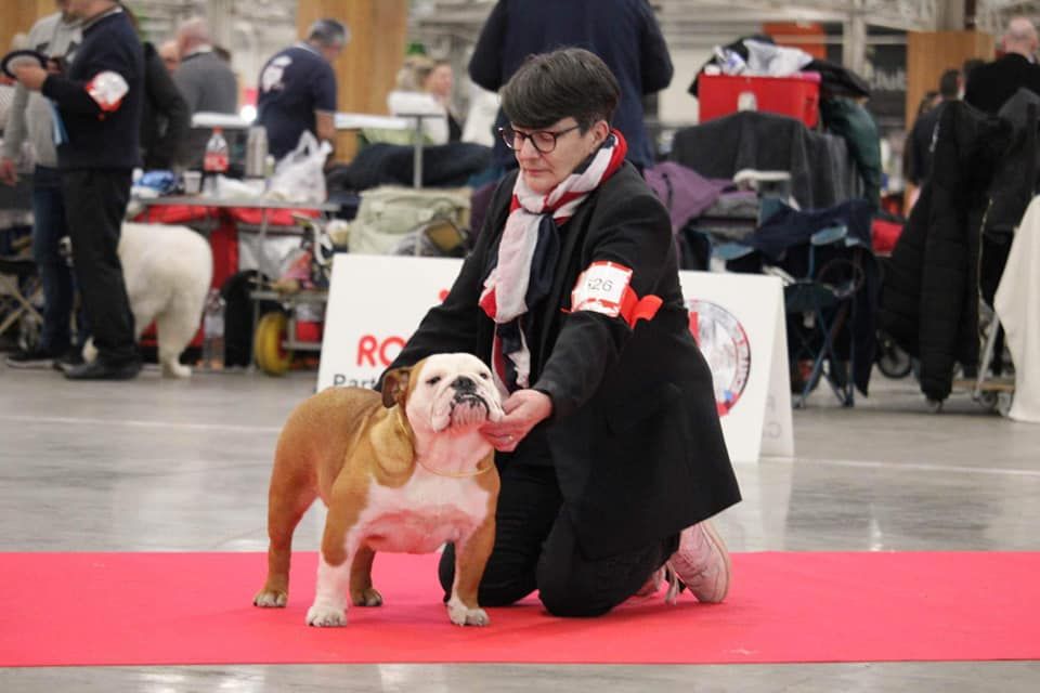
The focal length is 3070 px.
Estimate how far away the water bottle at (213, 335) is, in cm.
1485.2
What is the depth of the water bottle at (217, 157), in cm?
1444.4
